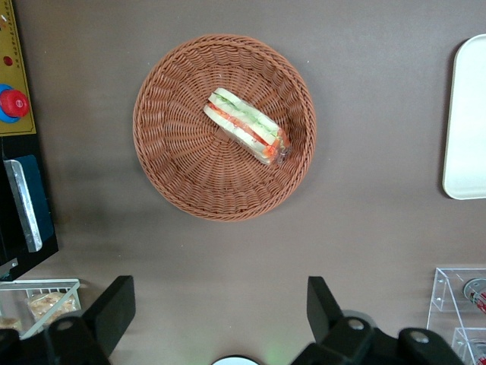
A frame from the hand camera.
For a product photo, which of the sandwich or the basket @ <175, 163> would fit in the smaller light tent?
the sandwich
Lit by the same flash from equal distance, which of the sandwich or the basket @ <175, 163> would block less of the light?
the sandwich
